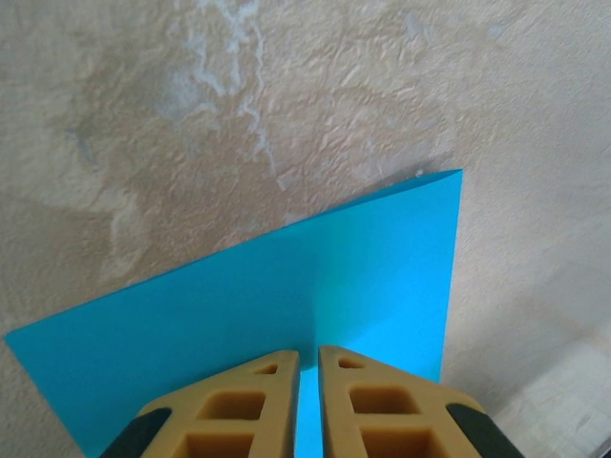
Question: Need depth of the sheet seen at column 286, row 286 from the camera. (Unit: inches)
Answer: Approximately 3 inches.

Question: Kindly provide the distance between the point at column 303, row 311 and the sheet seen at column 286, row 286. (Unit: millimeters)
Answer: Just about 9 millimeters.

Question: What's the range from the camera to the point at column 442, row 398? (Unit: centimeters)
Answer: 6 centimeters or so.

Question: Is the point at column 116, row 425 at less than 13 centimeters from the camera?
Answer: Yes.

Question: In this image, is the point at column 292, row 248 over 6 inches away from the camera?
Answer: No.

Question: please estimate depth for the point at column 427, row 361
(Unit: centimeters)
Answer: About 13 centimeters.

